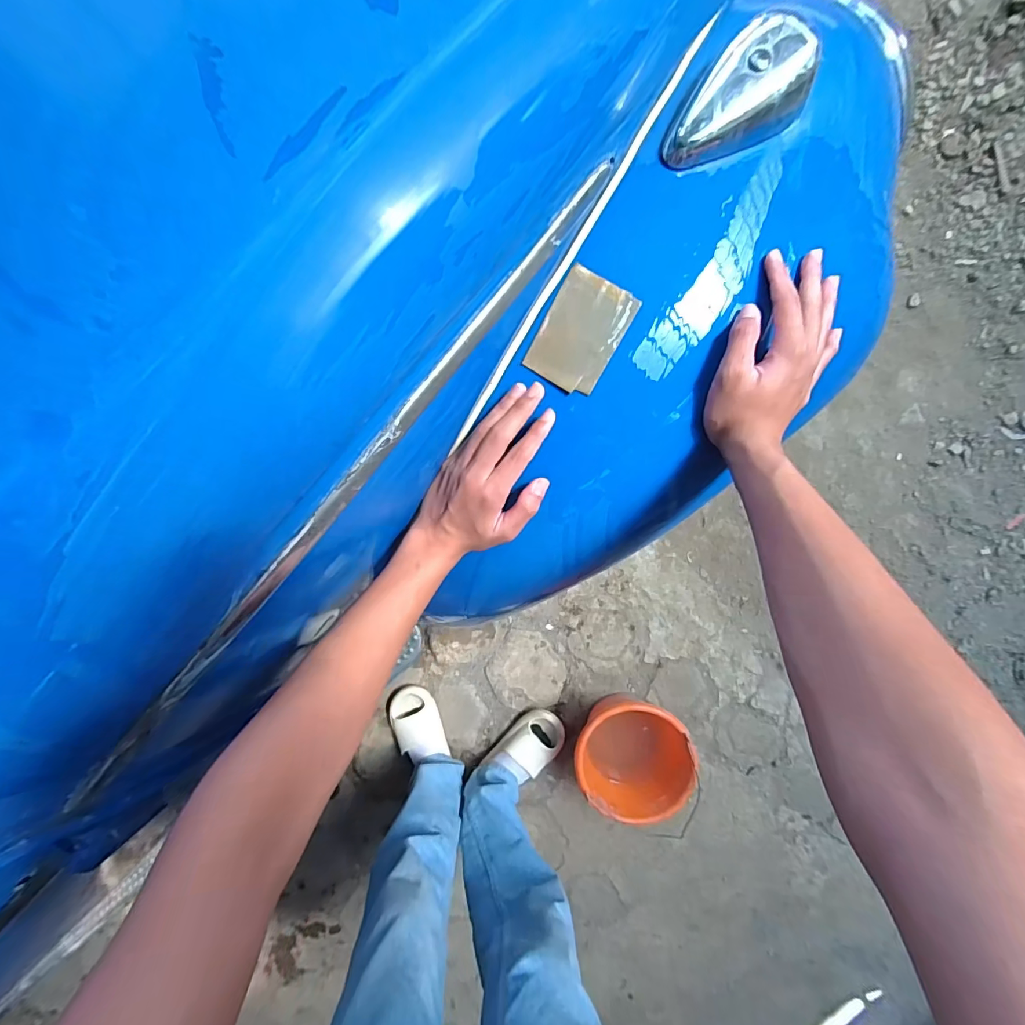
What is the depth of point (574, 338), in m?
0.370
